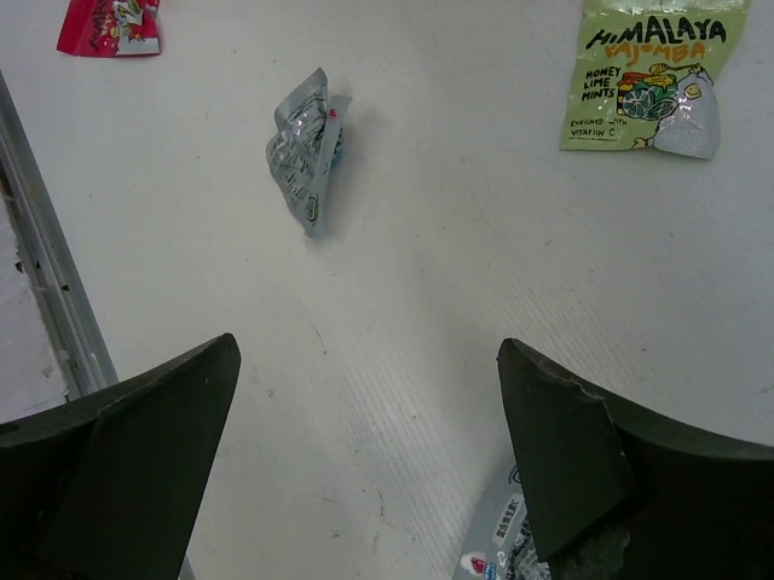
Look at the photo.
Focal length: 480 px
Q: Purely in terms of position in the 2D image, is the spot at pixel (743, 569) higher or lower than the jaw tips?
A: lower
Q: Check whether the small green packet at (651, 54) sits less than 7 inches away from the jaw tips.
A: no
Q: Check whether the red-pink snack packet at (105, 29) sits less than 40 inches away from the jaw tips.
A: yes
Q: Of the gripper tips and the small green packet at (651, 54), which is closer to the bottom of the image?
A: the gripper tips
